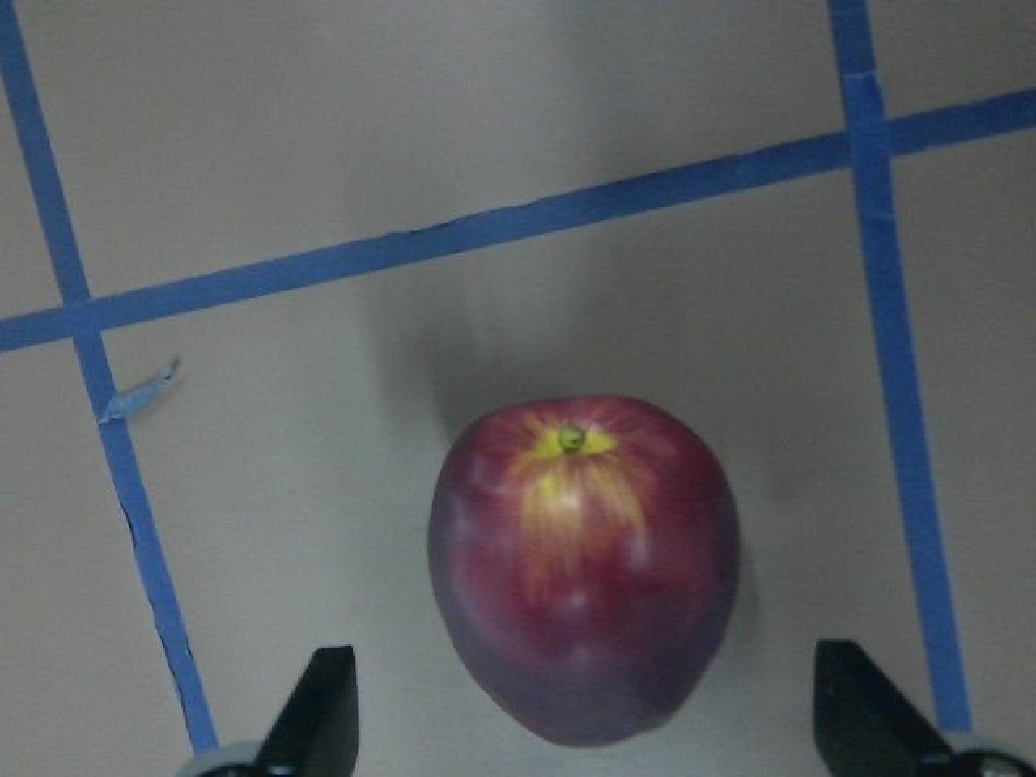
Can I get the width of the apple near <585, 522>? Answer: About 7.8 cm.
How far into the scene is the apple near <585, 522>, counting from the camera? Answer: About 17.5 cm from the camera.
